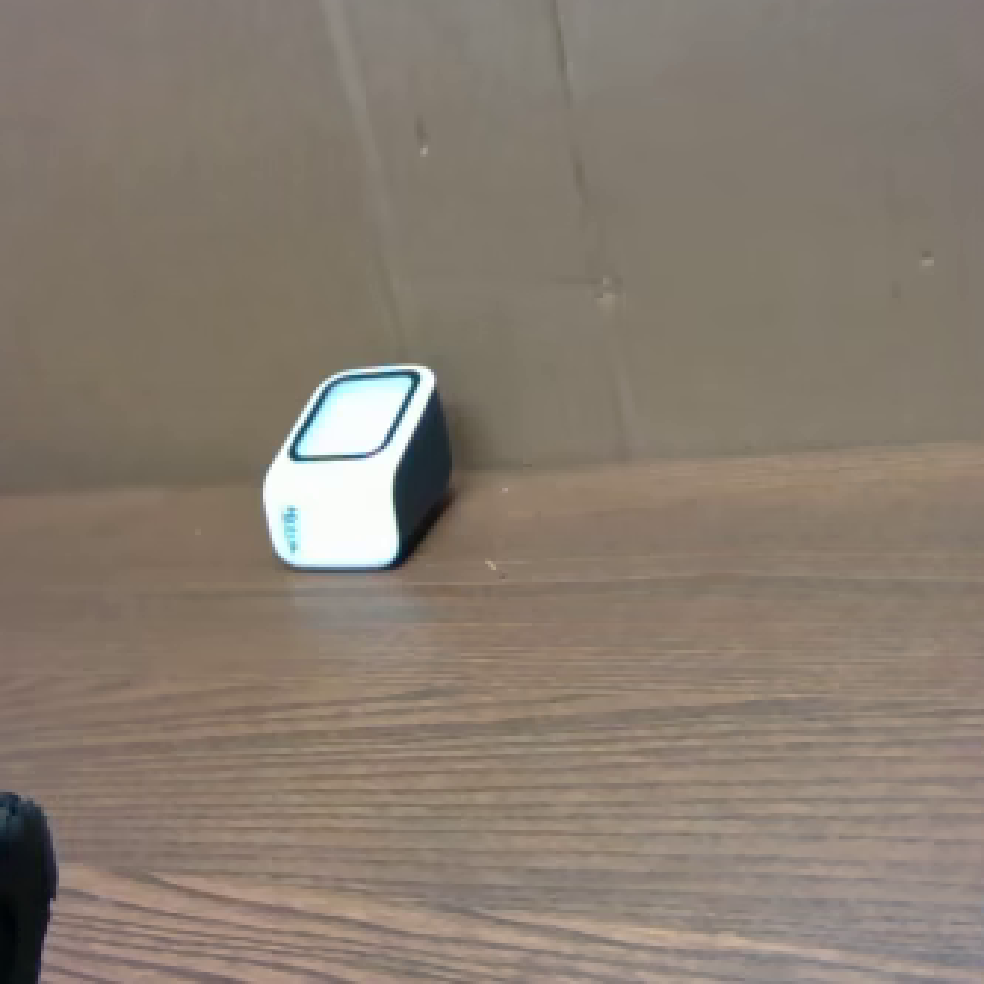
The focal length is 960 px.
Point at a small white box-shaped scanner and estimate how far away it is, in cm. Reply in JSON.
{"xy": [356, 489], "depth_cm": 56.2}
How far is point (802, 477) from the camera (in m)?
0.592
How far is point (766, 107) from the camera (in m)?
0.545
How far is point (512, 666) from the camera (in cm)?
46.2
